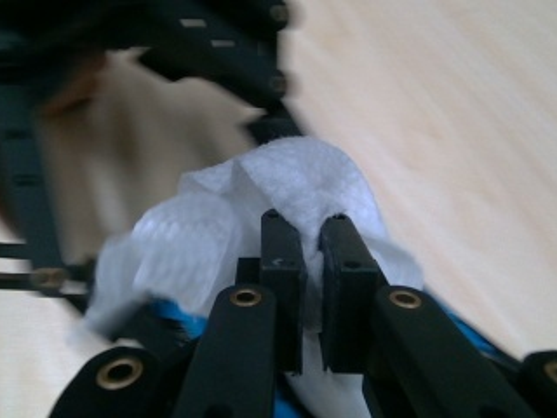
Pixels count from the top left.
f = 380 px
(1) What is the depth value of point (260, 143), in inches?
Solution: 5.2 inches
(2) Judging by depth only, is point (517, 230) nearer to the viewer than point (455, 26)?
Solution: yes
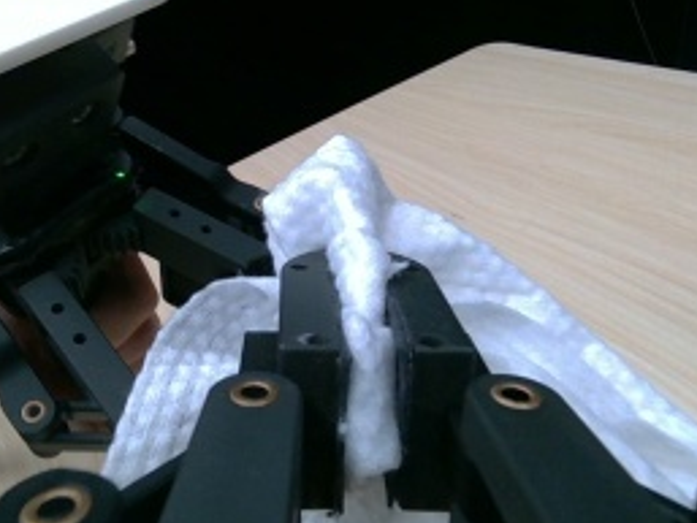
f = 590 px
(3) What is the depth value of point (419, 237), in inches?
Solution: 4.8 inches
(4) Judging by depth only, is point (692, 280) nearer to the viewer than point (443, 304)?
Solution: no
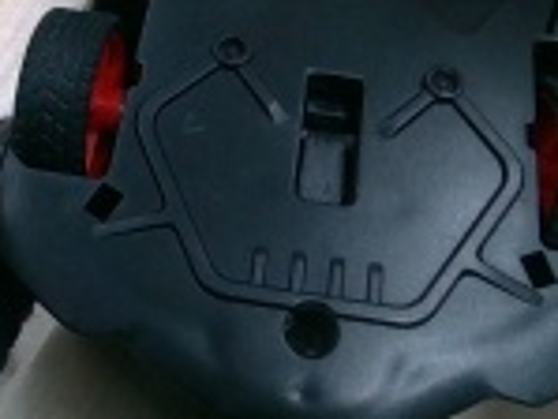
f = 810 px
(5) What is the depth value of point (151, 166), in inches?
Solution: 3.0 inches
